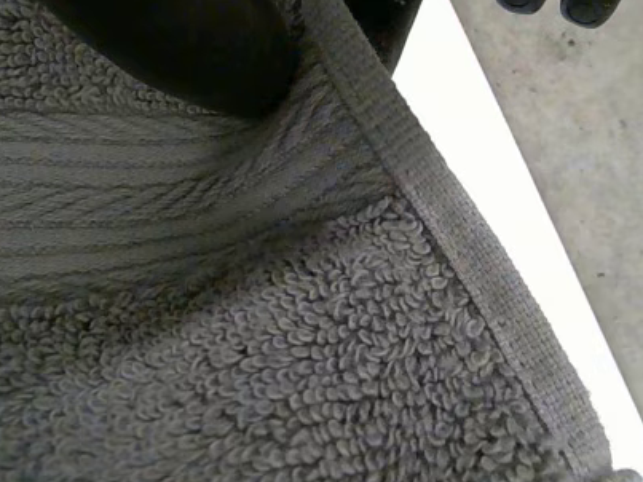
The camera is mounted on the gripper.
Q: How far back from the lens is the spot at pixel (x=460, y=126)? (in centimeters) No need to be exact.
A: Approx. 47cm.
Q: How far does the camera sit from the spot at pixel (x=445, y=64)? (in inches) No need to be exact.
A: Approx. 20in.
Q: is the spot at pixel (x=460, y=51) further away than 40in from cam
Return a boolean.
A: False
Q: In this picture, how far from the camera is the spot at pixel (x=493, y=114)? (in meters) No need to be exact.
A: Approx. 0.54m.
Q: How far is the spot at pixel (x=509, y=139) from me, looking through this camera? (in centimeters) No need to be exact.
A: Approx. 54cm.
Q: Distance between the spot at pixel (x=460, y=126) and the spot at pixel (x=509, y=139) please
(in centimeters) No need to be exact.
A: Approx. 9cm.
